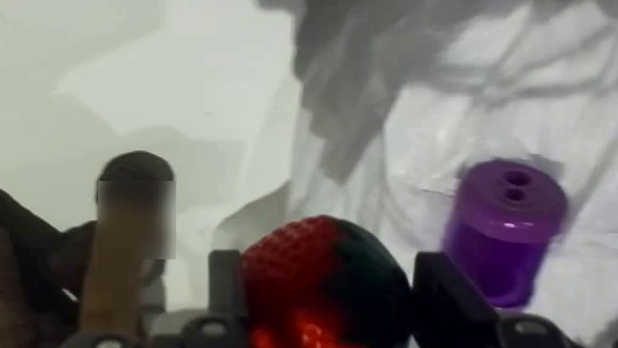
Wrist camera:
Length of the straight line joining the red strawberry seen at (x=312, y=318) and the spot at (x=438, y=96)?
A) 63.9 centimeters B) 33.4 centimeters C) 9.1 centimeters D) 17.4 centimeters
D

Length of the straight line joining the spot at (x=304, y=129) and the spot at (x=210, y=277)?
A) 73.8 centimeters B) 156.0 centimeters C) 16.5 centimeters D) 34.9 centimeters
C

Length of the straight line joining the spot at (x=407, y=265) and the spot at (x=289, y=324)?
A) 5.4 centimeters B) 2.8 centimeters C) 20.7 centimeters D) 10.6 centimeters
C

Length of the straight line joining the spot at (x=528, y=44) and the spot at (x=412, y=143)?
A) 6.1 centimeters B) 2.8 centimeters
A

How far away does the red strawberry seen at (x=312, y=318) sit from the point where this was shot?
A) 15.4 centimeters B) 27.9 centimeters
A

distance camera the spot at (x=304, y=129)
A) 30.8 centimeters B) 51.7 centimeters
A

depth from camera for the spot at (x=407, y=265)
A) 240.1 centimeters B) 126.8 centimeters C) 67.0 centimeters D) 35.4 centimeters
D

